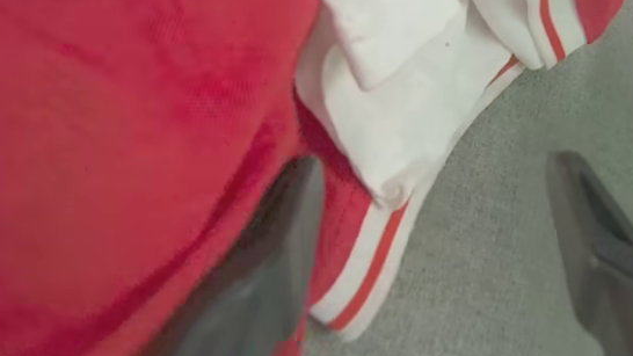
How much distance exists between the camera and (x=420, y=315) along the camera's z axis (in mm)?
178

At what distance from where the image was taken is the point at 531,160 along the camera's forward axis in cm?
20.4

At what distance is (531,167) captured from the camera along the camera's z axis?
0.667ft

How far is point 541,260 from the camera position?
202 millimetres

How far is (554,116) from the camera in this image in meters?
0.21

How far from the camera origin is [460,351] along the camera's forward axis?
0.18m
